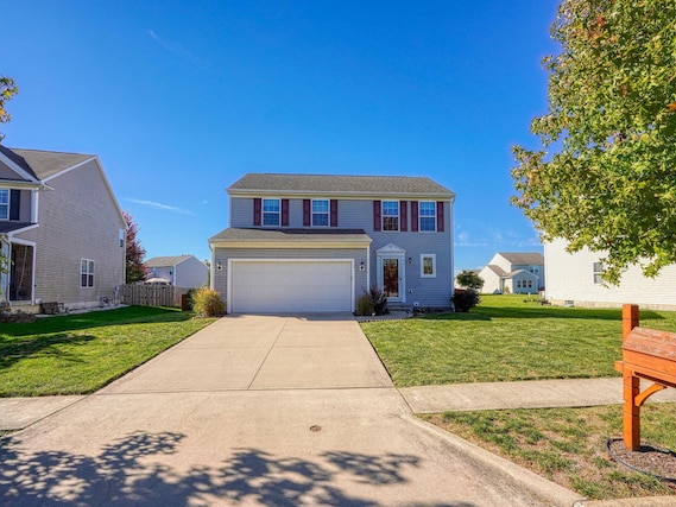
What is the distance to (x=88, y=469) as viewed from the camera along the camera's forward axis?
3.82m

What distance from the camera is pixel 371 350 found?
900cm

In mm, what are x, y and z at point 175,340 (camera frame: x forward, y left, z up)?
(10528, 4277, -2286)

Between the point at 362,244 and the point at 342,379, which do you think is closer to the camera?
the point at 342,379

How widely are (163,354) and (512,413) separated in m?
7.42

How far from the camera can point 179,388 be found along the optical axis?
6482 mm

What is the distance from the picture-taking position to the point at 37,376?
7.17m

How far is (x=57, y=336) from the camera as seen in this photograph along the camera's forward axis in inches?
447

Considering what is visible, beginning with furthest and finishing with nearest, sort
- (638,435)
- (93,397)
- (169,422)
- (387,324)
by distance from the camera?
1. (387,324)
2. (93,397)
3. (169,422)
4. (638,435)

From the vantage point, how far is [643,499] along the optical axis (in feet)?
9.79

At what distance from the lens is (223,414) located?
5184mm

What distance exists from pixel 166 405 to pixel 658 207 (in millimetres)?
6517

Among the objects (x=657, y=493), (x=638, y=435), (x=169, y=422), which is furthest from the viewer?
(x=169, y=422)

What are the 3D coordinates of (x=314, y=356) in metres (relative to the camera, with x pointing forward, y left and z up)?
(8.58, 0.51, -2.24)

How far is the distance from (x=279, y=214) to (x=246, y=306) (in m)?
4.85

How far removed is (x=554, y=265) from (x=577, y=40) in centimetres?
2288

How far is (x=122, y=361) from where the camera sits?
823 centimetres

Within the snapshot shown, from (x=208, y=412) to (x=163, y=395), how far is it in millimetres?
1256

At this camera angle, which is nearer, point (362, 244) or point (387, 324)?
point (387, 324)

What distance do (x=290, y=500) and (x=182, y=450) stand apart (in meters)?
1.54

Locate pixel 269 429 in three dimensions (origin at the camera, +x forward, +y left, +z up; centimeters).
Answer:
(467, 81, -207)

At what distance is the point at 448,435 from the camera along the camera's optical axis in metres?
4.26
